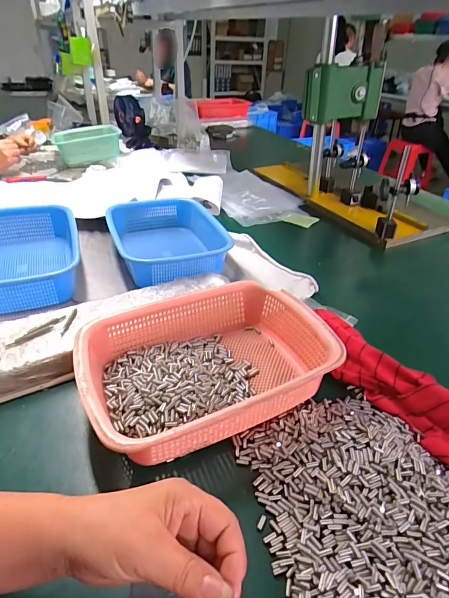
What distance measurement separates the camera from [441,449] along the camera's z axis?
413mm

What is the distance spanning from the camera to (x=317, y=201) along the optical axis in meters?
1.060

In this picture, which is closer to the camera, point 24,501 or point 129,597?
point 24,501

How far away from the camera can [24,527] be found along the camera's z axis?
26.3 cm

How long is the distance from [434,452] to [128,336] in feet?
1.285

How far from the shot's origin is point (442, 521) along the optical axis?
35.3cm

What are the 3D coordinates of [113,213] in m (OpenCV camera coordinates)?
(-0.236, -0.183, 0.820)

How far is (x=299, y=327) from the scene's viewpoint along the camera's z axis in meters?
0.525

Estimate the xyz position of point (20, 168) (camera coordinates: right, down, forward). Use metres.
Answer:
(-0.645, -0.412, 1.218)

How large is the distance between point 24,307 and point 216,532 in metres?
0.492

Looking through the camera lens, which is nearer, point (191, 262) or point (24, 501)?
point (24, 501)

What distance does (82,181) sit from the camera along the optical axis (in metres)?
1.145

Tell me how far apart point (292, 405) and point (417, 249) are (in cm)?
62.7

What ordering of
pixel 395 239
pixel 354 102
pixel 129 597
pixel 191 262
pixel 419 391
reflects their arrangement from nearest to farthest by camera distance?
pixel 129 597 < pixel 419 391 < pixel 191 262 < pixel 395 239 < pixel 354 102

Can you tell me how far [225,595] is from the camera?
0.239m

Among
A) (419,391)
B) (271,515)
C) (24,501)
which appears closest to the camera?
(24,501)

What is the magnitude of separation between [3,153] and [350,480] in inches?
47.75

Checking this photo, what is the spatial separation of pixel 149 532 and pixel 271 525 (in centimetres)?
15.8

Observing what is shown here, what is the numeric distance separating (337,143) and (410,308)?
0.575m

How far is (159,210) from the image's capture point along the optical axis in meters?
0.875

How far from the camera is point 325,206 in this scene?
1.053 metres

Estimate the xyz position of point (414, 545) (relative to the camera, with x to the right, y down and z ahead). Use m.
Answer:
(0.168, 0.218, 0.341)

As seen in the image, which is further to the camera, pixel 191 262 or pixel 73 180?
pixel 73 180
